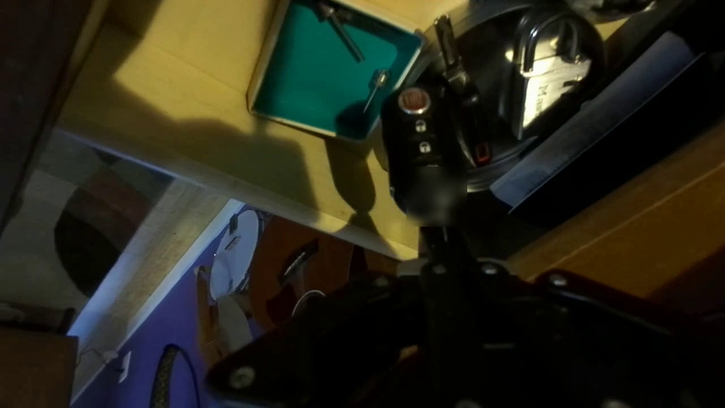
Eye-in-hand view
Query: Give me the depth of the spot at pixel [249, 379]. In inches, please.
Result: From the viewpoint of this photo, the spot at pixel [249, 379] is 3.3 in away.
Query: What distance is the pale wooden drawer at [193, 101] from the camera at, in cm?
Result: The depth of the pale wooden drawer at [193, 101] is 19.3 cm.
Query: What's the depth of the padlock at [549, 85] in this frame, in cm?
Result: In this image, the depth of the padlock at [549, 85] is roughly 24.4 cm.
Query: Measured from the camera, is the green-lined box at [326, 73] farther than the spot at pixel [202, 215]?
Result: No
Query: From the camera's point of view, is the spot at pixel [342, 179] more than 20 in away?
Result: No
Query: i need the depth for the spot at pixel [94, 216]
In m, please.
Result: The spot at pixel [94, 216] sits 1.595 m from the camera.
